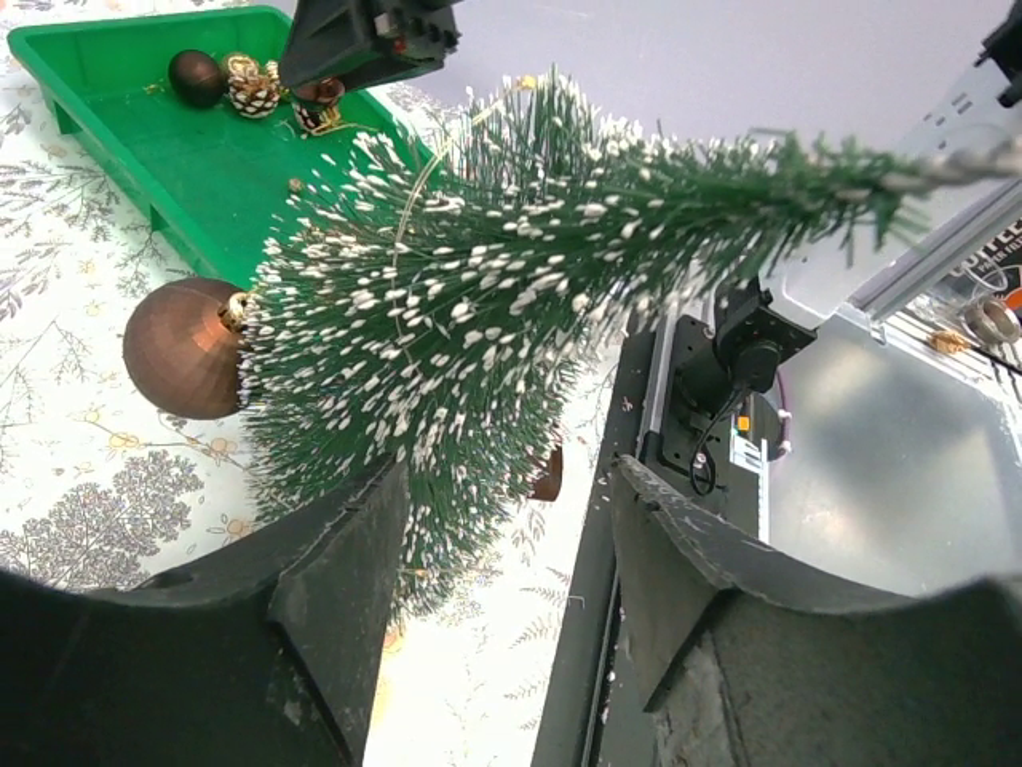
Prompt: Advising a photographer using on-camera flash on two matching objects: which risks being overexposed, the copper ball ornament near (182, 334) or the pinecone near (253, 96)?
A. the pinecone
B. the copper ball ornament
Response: B

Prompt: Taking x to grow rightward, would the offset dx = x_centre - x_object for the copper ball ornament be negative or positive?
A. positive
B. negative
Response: A

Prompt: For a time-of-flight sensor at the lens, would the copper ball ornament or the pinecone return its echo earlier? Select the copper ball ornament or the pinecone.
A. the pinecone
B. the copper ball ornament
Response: B

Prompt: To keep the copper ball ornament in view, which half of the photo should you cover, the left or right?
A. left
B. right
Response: B

